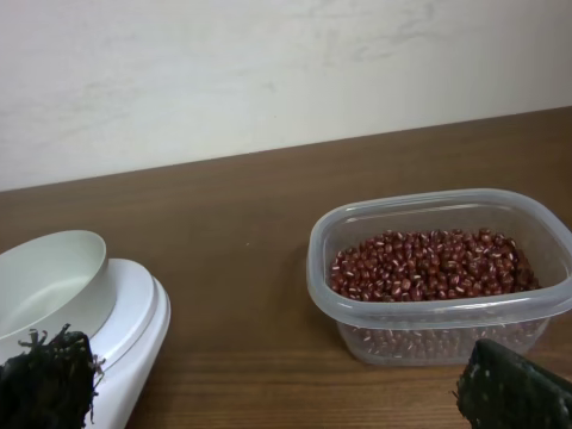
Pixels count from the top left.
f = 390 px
> Which way is the bean container at (423, 333) from the fingertips, left or right, and how far (centimeters)?
Right: 7.9 centimetres.
> The smooth white plastic scale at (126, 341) is to the right of the end effector, true? Answer yes or no.
No.
